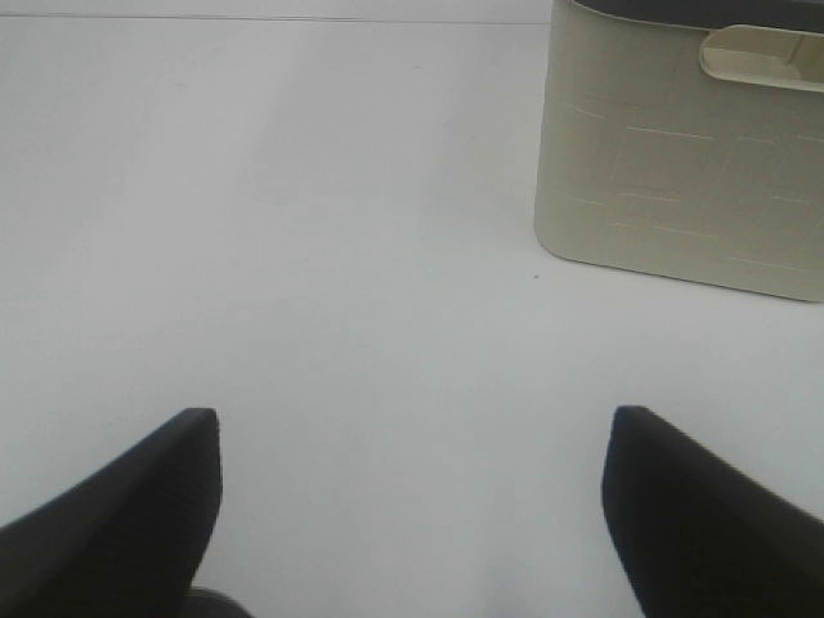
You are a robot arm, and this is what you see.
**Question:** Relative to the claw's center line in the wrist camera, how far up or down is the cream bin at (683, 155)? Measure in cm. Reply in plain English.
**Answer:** In the gripper's own frame, the cream bin at (683, 155)'s up/down displacement from the approach line is 1.2 cm up.

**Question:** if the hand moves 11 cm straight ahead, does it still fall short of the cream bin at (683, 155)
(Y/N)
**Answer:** Y.

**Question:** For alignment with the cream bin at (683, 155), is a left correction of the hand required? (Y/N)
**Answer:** N.

